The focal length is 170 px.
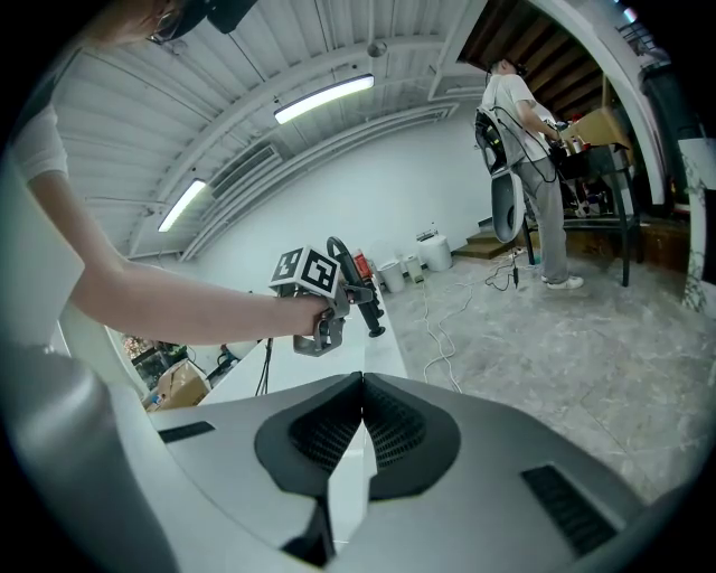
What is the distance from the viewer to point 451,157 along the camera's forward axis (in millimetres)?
3560

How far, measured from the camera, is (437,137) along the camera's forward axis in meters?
3.468

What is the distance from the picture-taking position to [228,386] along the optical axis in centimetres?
71.4

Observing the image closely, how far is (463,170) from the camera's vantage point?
3613mm

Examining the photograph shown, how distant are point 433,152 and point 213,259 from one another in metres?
6.945

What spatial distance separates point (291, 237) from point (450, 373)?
4.189 m

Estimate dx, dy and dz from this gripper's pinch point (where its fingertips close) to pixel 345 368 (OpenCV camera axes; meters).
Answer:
(-0.038, 0.228, 0.403)

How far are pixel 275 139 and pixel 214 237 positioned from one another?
328.6 cm

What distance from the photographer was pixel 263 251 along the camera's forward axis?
4149 millimetres

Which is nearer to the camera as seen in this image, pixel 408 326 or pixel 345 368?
pixel 345 368

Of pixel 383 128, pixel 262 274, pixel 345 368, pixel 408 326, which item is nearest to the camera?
pixel 345 368

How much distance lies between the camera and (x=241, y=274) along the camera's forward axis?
14.135ft

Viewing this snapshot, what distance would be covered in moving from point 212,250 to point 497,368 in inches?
259.69

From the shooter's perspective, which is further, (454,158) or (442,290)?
(454,158)

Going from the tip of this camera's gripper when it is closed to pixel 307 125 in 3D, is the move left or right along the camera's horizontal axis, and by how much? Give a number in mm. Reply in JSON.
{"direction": "left", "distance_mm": 1110}

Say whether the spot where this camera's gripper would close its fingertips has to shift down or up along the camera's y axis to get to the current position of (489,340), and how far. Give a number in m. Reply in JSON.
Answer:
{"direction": "down", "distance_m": 0.470}

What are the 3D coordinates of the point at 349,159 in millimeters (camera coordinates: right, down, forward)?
(-234, -2982, 3665)

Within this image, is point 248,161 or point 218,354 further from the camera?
point 218,354

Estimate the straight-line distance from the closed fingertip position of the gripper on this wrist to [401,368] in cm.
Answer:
38.8

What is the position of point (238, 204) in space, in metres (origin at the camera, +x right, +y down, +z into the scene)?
(-3.010, -1.921, 3.534)

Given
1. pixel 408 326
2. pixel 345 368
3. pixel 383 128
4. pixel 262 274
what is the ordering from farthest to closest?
pixel 262 274 → pixel 383 128 → pixel 408 326 → pixel 345 368

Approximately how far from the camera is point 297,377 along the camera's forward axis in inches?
22.24

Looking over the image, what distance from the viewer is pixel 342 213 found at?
12.804 ft

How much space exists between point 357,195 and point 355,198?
0.324 ft

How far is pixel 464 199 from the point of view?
3.744 metres

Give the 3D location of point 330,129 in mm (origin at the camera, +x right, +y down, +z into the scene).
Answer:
(-673, -3575, 3197)

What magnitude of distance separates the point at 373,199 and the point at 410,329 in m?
3.119
